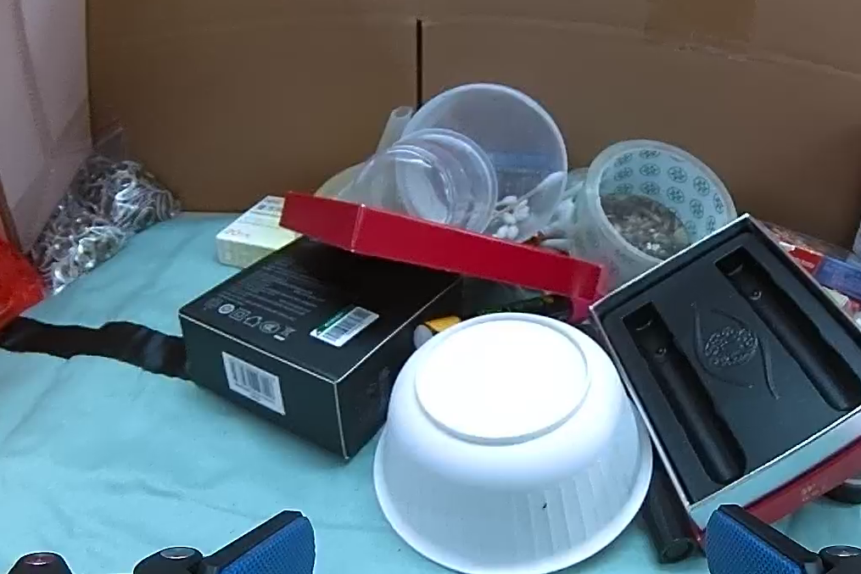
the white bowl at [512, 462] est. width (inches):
4
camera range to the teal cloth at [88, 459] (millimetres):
242
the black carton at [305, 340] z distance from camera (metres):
0.25
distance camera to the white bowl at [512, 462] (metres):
0.22
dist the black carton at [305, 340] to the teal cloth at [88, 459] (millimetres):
122
